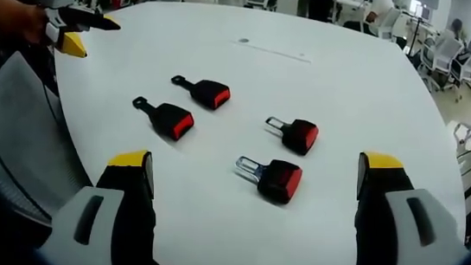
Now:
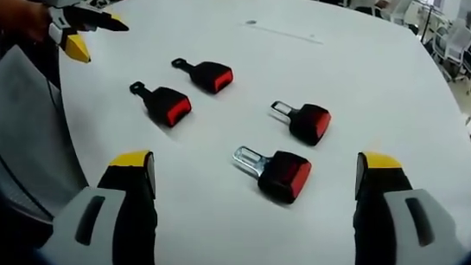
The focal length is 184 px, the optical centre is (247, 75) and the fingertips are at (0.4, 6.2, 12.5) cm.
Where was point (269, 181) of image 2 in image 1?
[267, 185]
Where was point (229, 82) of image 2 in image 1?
[227, 99]
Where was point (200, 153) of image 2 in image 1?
[203, 163]
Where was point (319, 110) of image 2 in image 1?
[308, 124]
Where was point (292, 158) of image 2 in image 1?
[286, 165]
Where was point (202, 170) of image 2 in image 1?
[206, 178]
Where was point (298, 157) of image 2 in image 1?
[291, 164]
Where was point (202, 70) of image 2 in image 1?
[201, 88]
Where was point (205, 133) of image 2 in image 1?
[207, 146]
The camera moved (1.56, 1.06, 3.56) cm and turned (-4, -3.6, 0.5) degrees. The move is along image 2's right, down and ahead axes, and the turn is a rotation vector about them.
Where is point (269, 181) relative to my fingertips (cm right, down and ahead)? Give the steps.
Same point in image 1: (267, 185)
Lens distortion: too large to triangulate
Estimated depth: about 17.4 cm
Right of the camera: about 2.4 cm
Down from the camera: about 11.5 cm
From the fingertips = (right, down, depth) - fingertips = (2.4, 11.5, 17.4) - (0.4, 6.2, 12.5) = (2.0, 5.3, 4.9) cm
Would the fingertips close on that exact spot? no
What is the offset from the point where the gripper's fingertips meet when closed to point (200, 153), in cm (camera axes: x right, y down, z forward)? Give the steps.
Same point in image 1: (203, 163)
Lens distortion: large, but it has little effect on this depth
With the camera's turn undone = (203, 163) rotated by (4, 3.6, -0.5) degrees = (217, 147)
Shift in x = 217 - 200 = 17 px
Pixels from centre = 217 - 247 = -30 px
Depth = (focal length * move right - pixels from centre * move ahead) / shift = (184 * 1.56 - (-30) * 3.56) / 17 = (287.04 - (-106.8)) / 17 = 393.84 / 17 = 23.2 cm
Right of the camera: about -6.6 cm
Down from the camera: about 10.8 cm
From the fingertips = (right, down, depth) - fingertips = (-6.6, 10.8, 23.2) - (0.4, 6.2, 12.5) = (-7.0, 4.6, 10.7) cm
Would the fingertips close on that exact spot? no
